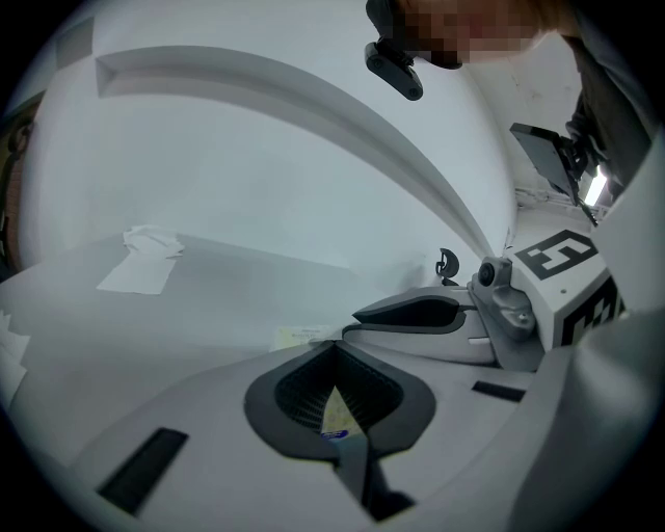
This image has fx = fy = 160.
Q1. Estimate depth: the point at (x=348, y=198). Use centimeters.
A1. 77.0 cm

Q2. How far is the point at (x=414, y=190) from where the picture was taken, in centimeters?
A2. 92.7 cm

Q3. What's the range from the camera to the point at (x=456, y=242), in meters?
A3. 1.373 m

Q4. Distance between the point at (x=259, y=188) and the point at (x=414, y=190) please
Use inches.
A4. 37.0 in

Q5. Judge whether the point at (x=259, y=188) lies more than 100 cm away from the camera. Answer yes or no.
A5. no

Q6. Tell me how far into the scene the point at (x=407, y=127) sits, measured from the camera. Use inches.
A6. 23.4 in

